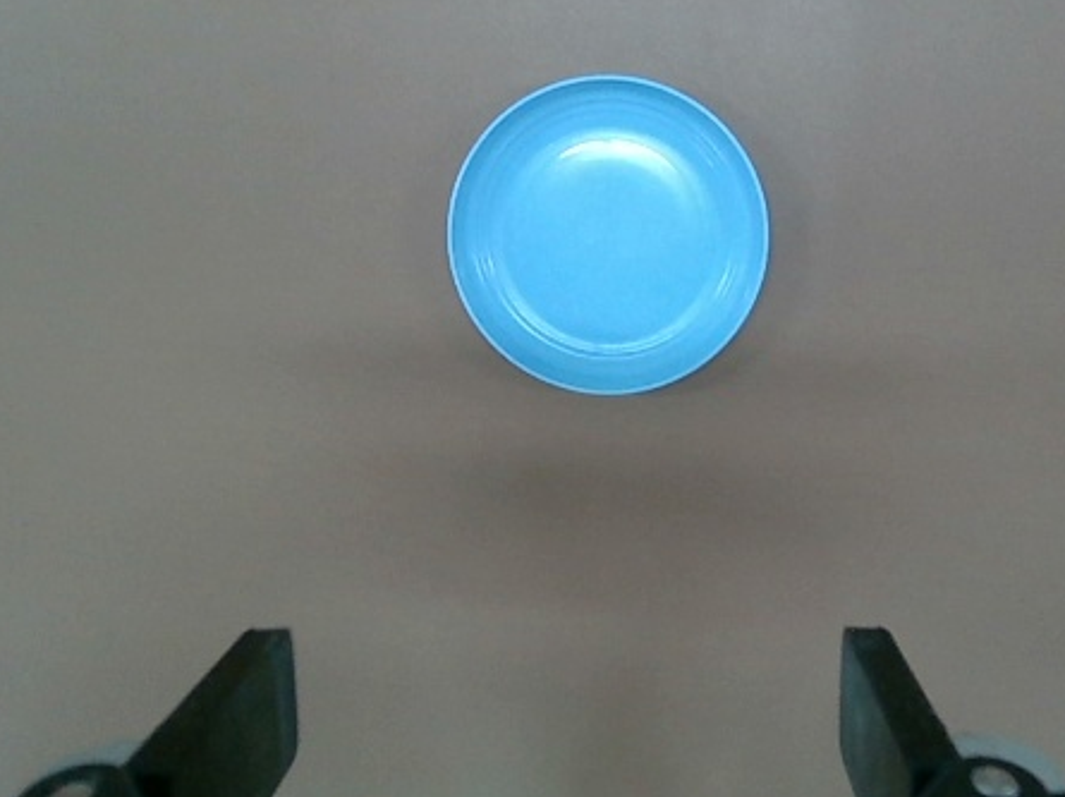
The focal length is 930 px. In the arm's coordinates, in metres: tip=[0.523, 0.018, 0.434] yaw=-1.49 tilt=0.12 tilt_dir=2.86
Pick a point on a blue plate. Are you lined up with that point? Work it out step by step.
Blue plate: at (609, 269)
Where the gripper would land: (642, 260)
Error right in the picture ~ -0.021 m
Error up in the picture ~ -0.005 m
Picture right, in the arm's axes = (cos(yaw), sin(yaw)) = (cos(-1.49), sin(-1.49)) = (0.081, -0.997)
Picture up, in the arm's axes = (-sin(yaw), cos(yaw)) = (0.997, 0.081)
Move = error right * picture right + error up * picture up = -0.021 * (0.081, -0.997) + (-0.005) * (0.997, 0.081) = (-0.007, 0.021) m
Goal = tip + move = (0.523, 0.018) + (-0.007, 0.021) = (0.516, 0.039) m
Distance to move = sqrt((-0.007)**2 + 0.021**2) = 0.022 m
Lined up (within 0.02 m)? 0.022 >= 0.02, so no
